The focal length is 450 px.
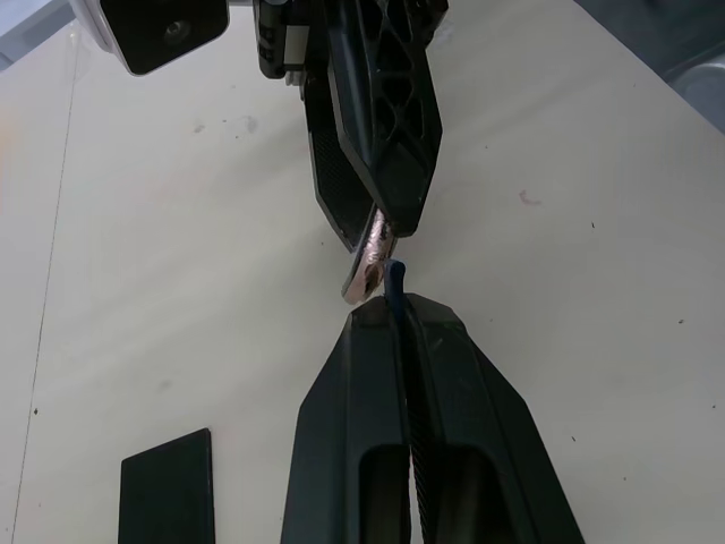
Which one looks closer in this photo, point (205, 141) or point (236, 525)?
point (236, 525)

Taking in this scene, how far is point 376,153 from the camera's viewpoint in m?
0.103

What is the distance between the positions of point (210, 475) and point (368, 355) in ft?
0.652

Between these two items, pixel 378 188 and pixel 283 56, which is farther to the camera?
pixel 283 56

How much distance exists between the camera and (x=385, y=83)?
105mm

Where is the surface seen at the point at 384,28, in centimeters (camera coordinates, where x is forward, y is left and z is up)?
(10.6, -0.6, 5.8)

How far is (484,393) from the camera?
0.216ft

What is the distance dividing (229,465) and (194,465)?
0.021 metres

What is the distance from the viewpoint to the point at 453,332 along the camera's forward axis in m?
0.075

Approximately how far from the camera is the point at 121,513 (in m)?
0.241

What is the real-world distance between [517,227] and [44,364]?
358 mm

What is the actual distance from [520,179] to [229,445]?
8.17 inches

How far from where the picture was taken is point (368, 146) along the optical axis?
0.103m

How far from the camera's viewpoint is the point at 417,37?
11.1 centimetres

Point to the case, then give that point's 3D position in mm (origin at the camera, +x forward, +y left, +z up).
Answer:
[370,257], at (111, -3, 3)

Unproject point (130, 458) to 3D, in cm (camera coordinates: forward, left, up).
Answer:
(25.6, 13.4, -11.0)

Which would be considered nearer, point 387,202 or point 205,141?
point 387,202

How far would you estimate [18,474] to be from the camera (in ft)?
0.978
